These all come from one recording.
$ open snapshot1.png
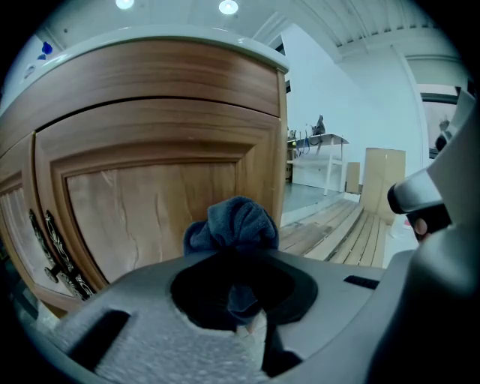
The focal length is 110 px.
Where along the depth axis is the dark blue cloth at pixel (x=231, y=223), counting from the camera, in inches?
4.0
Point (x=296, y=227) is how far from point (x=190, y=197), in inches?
32.1
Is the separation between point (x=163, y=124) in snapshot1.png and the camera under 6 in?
yes
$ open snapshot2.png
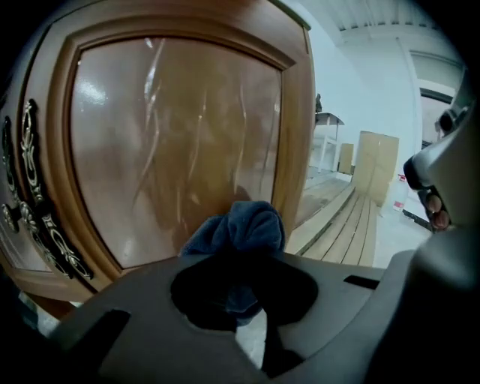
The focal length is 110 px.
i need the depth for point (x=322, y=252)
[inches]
17.1
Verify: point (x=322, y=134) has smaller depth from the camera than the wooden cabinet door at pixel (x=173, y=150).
no
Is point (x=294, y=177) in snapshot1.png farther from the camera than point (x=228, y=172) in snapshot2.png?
yes
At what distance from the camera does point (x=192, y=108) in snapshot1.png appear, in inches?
2.9
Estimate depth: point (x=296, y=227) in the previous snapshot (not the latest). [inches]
28.7
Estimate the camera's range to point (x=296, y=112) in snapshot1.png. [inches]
82.2
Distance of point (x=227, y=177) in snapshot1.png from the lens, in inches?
4.2
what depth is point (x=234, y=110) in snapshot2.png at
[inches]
3.0
